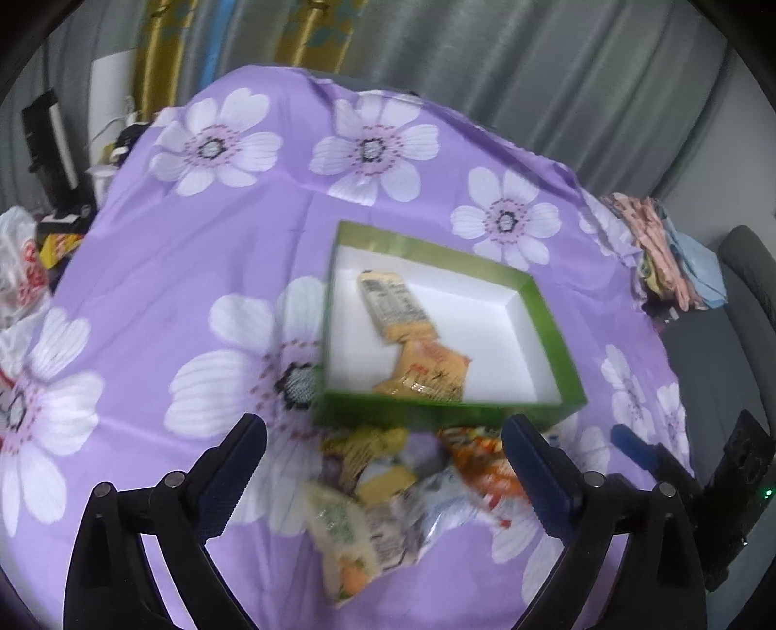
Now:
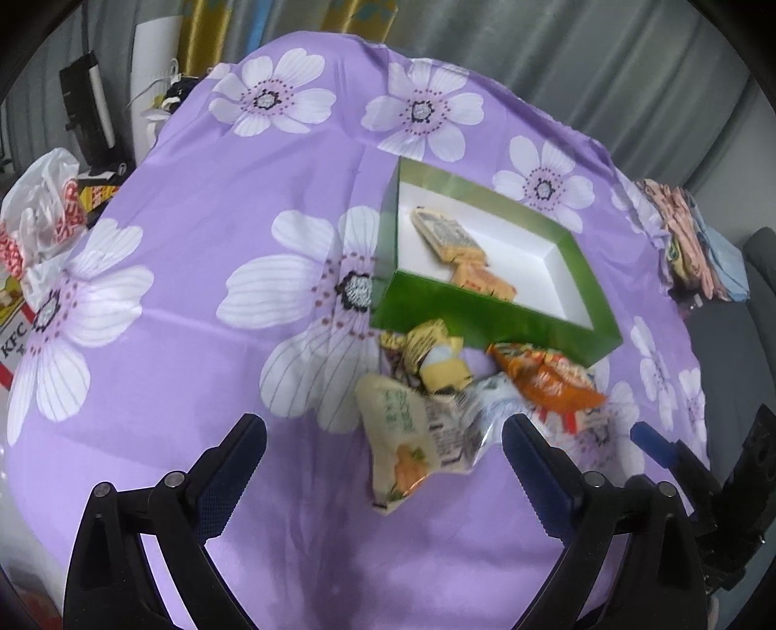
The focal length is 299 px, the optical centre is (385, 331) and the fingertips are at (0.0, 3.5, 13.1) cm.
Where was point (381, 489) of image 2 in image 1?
[330, 589]
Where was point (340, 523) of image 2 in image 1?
[297, 615]
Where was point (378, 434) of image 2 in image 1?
[323, 543]
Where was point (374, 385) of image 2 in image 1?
[316, 497]
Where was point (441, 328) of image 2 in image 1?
[377, 440]
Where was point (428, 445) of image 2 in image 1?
[368, 554]
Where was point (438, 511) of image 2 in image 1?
[389, 597]
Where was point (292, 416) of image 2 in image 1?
[245, 522]
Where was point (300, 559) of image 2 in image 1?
out of view
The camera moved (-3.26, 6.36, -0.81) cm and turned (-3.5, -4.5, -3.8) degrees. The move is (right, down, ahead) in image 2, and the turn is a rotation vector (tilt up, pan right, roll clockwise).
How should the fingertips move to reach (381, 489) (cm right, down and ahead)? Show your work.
Match in image 1: (330, 589)
Lens distortion: too large to triangulate
Estimated depth ≈ 16.2 cm
Right of the camera ≈ -0.2 cm
Down from the camera ≈ 9.5 cm
From the fingertips = (right, down, depth) - fingertips = (-0.2, 9.5, 16.2) - (0.0, 3.5, 13.1) = (-0.2, 6.0, 3.1) cm
Between the fingers? no
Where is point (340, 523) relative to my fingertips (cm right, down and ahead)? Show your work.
Match in image 1: (297, 615)
Lens distortion: too large to triangulate
Estimated depth ≈ 15.5 cm
Right of the camera ≈ -2.7 cm
Down from the camera ≈ 11.8 cm
From the fingertips = (right, down, depth) - fingertips = (-2.7, 11.8, 15.5) - (0.0, 3.5, 13.1) = (-2.7, 8.3, 2.4) cm
Between the fingers? no
